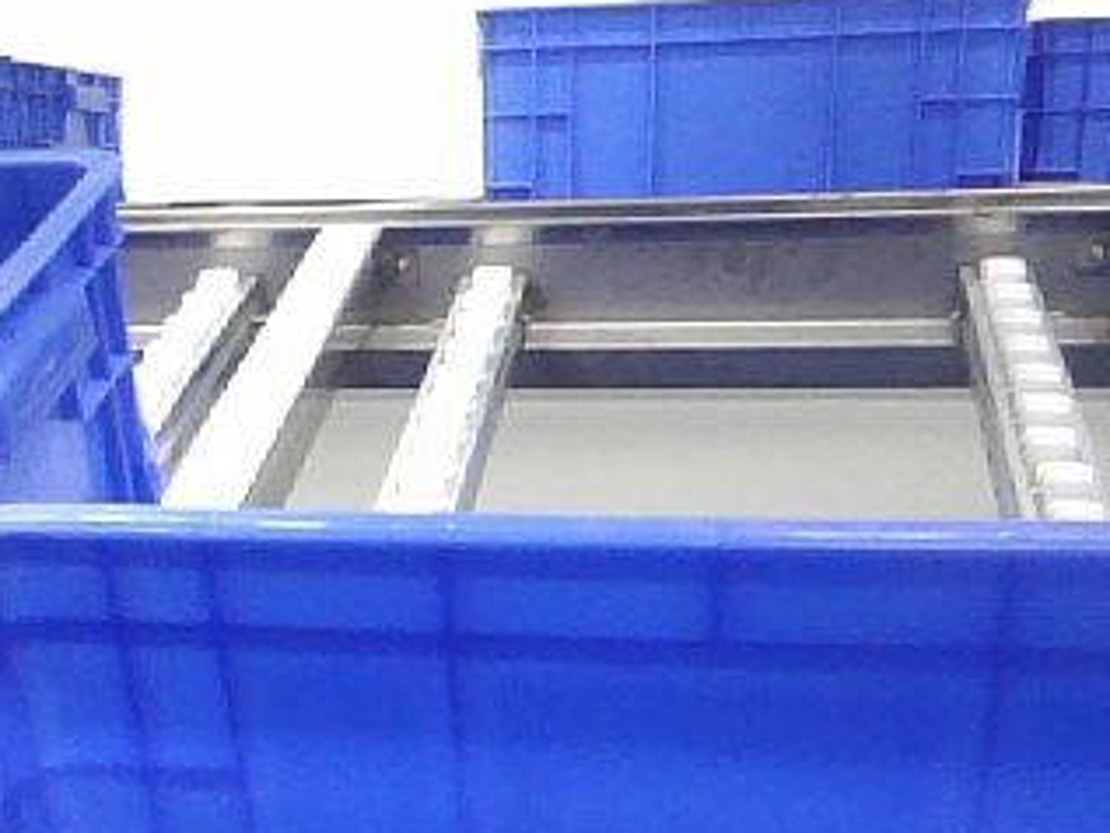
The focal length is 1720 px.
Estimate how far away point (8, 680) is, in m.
0.487
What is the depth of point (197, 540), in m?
0.458
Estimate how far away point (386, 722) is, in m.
0.479
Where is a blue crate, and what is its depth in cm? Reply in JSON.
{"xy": [796, 92], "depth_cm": 138.0}
